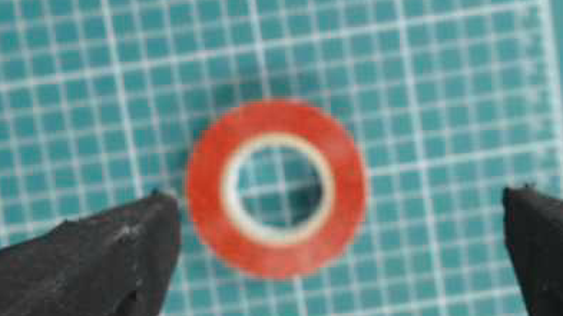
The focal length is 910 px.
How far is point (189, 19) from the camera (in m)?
0.320
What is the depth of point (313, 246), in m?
0.307
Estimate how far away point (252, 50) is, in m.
0.321
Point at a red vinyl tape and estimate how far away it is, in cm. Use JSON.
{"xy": [264, 250], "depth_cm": 30.8}
